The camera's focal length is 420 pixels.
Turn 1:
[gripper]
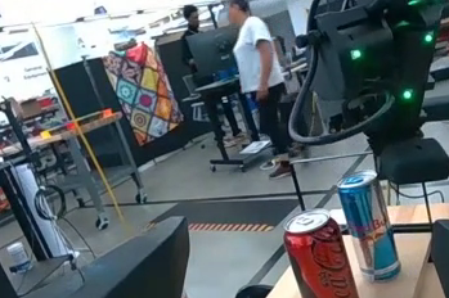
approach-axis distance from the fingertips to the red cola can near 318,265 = 0.295 m.
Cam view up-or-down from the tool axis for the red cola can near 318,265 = Down.
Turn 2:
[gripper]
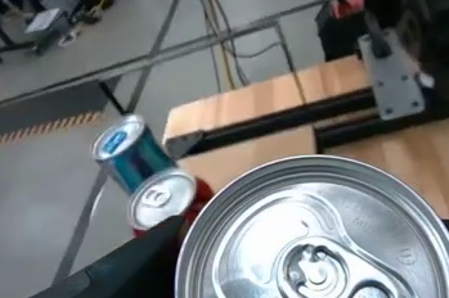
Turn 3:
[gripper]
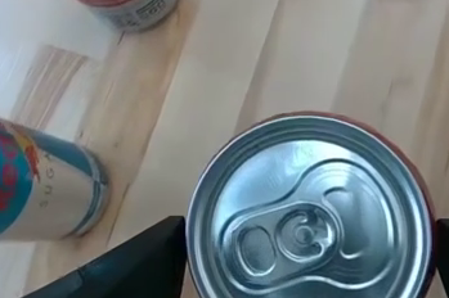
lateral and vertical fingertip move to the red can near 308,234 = Left by 0.002 m, up by 0.006 m.
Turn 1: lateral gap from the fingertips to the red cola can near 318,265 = Right by 0.038 m.
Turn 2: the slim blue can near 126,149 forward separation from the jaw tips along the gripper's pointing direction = 0.223 m.
